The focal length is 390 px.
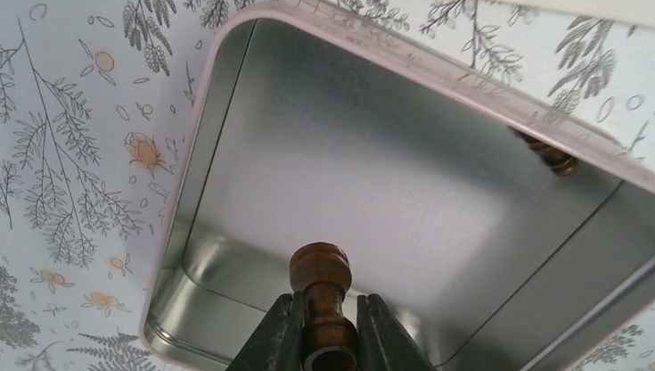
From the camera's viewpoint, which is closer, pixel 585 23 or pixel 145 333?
pixel 585 23

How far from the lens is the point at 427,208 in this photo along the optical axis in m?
0.202

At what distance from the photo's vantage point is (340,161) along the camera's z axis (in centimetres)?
19.4

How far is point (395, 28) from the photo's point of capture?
0.159 m

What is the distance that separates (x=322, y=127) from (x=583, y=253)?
134 millimetres

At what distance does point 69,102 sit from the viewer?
192 millimetres

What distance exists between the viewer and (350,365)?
0.088 m

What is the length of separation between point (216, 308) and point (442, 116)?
176 millimetres

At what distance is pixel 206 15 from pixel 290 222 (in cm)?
11.2

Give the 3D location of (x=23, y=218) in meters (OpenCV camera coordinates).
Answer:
(-0.190, 0.021, 0.236)

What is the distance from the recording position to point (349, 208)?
0.680ft

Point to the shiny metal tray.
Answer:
[203, 130]

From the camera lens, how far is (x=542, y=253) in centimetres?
20.8

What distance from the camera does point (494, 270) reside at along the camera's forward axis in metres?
0.217

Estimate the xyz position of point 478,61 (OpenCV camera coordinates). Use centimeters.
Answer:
(6.4, -5.3, 16.3)

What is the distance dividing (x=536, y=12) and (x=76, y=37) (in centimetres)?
20.1

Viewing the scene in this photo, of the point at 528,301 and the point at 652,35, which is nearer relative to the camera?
the point at 652,35

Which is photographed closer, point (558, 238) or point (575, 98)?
point (575, 98)
